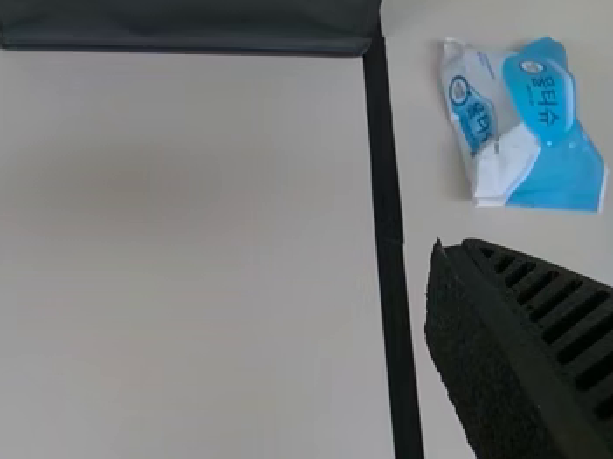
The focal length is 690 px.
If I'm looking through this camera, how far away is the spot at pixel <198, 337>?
43.5 cm
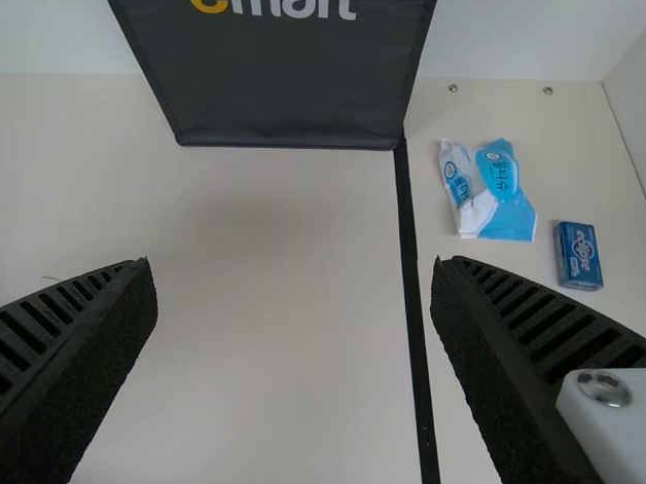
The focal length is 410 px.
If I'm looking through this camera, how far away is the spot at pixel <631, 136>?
54.6 cm
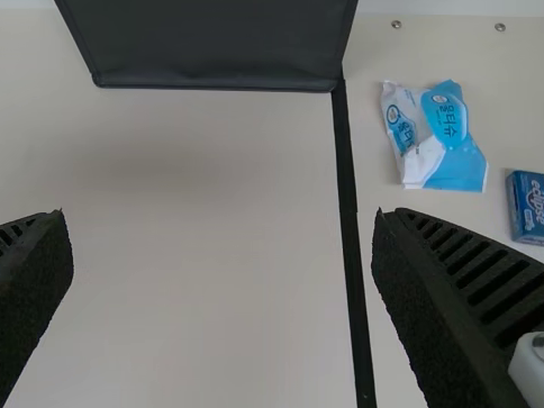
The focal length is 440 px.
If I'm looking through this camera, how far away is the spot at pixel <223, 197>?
47.2 cm
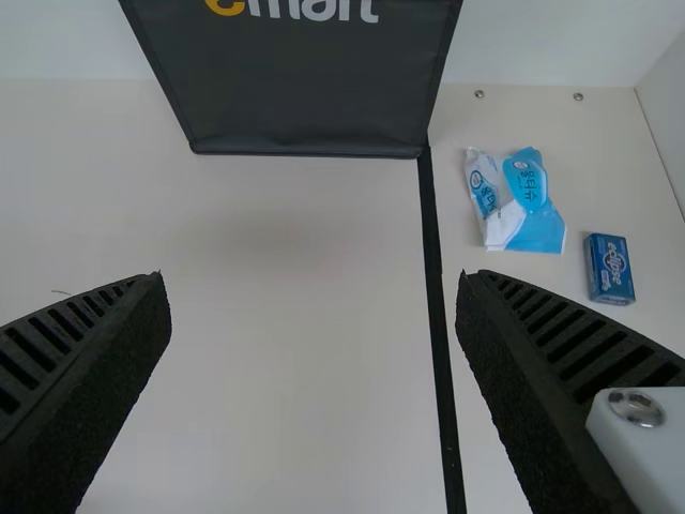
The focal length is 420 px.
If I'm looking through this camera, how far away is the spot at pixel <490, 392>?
9.2 cm
